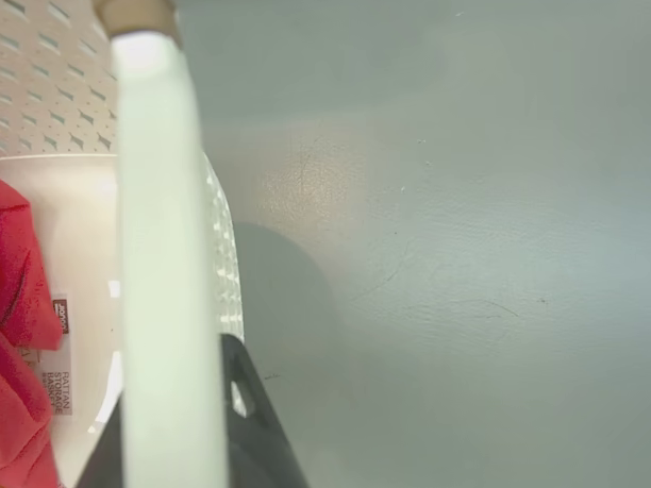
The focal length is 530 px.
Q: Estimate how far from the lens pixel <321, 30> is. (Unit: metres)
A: 0.316 metres
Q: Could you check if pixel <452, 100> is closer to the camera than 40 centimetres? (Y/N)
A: Y
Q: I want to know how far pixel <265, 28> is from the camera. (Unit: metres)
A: 0.313 metres
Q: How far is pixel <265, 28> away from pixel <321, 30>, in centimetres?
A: 3.1 centimetres
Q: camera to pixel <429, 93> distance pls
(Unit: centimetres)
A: 31.6 centimetres
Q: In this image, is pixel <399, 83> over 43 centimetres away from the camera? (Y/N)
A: N
